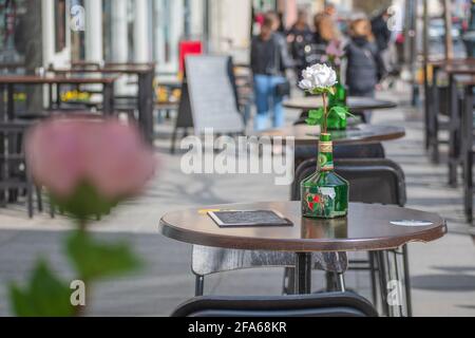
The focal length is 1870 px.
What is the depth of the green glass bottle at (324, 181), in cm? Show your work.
Edge pixels: (324, 133), (324, 218)
Physical size ≈ 26.9 cm
Size in the image = 218 − 133 = 85 px
Depth = focal length × physical size / size in the image = 1870 × 26.9 / 85 = 591.8 cm
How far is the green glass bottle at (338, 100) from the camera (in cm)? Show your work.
Edge pixels: (338, 76), (337, 130)
Physical size ≈ 33.2 cm
Size in the image = √((338 − 337)² + (130 − 76)²) = 54 px
Depth = focal length × physical size / size in the image = 1870 × 33.2 / 54 = 1149.7 cm
